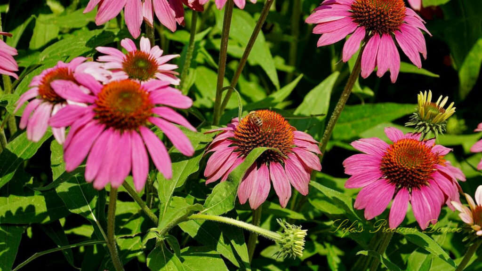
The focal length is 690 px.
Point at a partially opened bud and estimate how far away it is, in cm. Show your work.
Pixel: (430, 114)
Opposite edges: (415, 131), (447, 97)
Size in pixels = sqrt((447 - 415)^2 + (131 - 97)^2) = 47 px
Actual size: about 2.8 cm
Distance = focal length * actual size / size in pixels = 690 * 2.8 / 47 = 41.1 cm
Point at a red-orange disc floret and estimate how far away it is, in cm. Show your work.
Pixel: (409, 163)
Opposite edges: (380, 166), (444, 160)
Size in pixels = sqrt((444 - 380)^2 + (166 - 160)^2) = 64 px
Actual size: about 3.7 cm
Distance = focal length * actual size / size in pixels = 690 * 3.7 / 64 = 39.9 cm
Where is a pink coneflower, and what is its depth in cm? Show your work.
Pixel: (120, 128)
Opposite edges: (49, 122), (195, 130)
Size in pixels = sqrt((195 - 49)^2 + (130 - 122)^2) = 146 px
Actual size: about 6.8 cm
Distance = focal length * actual size / size in pixels = 690 * 6.8 / 146 = 32.1 cm
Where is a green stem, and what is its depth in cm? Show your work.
Pixel: (342, 101)
Opposite edges: (321, 151), (364, 45)
Size in pixels = sqrt((364 - 321)^2 + (151 - 45)^2) = 114 px
Actual size: about 7.3 cm
Distance = focal length * actual size / size in pixels = 690 * 7.3 / 114 = 44.2 cm
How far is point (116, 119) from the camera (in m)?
0.321
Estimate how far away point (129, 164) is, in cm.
31.3
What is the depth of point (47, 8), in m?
0.564
